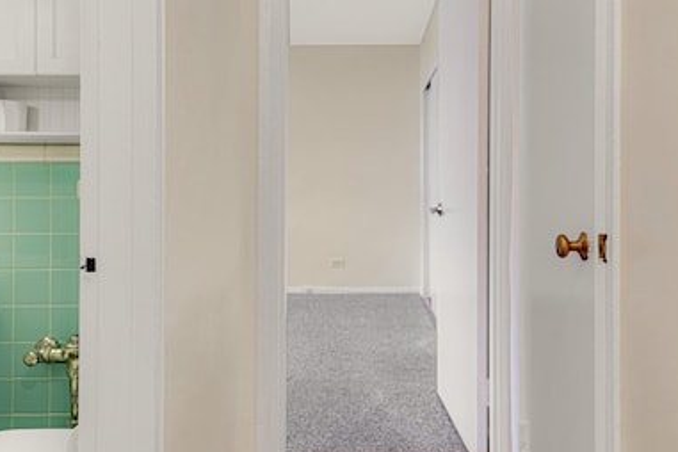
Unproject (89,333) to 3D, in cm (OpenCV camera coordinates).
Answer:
(-43, 19, 110)

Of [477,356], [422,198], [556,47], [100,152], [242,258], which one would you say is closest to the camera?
[100,152]

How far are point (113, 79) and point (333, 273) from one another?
5.35m

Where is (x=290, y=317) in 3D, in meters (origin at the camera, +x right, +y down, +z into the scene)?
(-0.39, 0.75, 5.20)

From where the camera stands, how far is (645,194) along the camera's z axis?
3.46 feet

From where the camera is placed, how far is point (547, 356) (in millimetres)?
1590

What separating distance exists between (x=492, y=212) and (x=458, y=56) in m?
0.85

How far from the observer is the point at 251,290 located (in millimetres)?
2085

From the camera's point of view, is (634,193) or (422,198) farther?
(422,198)

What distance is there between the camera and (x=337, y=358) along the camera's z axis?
3855 mm

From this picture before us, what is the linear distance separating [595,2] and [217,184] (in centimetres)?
96

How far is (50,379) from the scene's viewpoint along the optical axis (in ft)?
6.72

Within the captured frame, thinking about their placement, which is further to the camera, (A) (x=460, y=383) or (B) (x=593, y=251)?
(A) (x=460, y=383)

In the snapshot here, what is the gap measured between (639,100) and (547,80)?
0.53 meters

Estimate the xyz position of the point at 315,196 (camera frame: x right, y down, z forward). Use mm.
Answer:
(-230, -302, 6302)

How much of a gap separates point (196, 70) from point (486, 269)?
4.32 ft

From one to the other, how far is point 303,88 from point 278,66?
4209mm

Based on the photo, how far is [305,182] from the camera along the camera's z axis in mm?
6293

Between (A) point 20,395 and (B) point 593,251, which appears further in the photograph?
(A) point 20,395

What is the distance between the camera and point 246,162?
6.42 ft

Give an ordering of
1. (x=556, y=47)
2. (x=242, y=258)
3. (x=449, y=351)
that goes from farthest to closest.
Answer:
(x=449, y=351) → (x=242, y=258) → (x=556, y=47)

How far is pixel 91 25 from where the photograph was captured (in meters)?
1.07

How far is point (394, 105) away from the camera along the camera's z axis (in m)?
6.25
